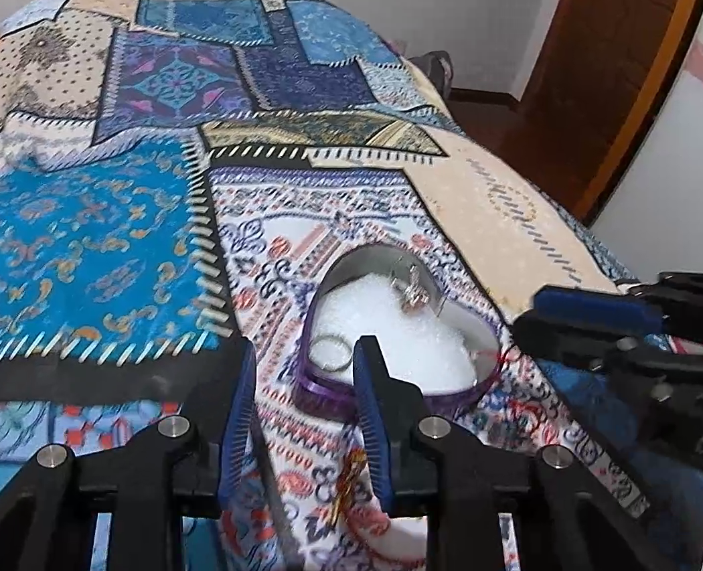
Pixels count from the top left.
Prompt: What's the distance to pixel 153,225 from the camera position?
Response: 255 mm, roughly.

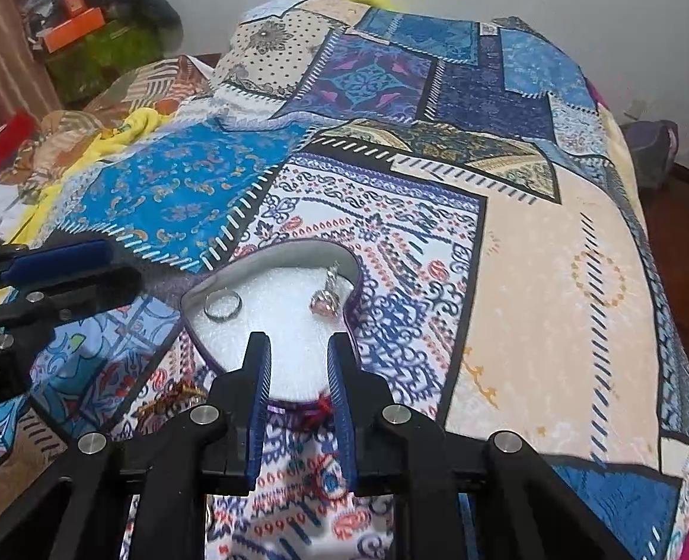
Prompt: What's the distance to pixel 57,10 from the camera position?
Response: 891 mm, roughly.

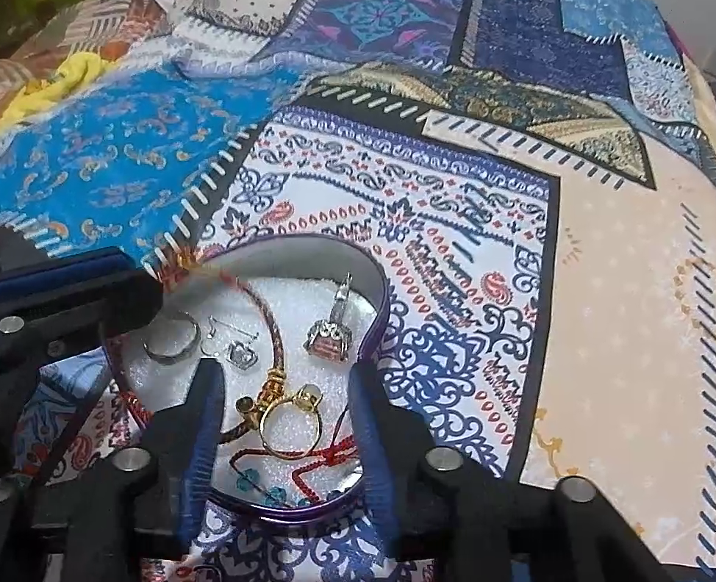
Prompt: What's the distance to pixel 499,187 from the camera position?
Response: 233 mm, roughly.

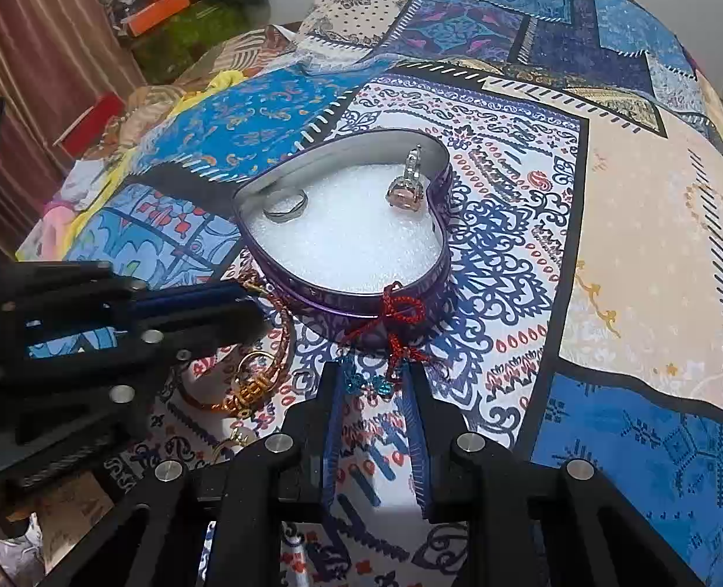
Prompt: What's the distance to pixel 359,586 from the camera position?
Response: 79 mm, roughly.

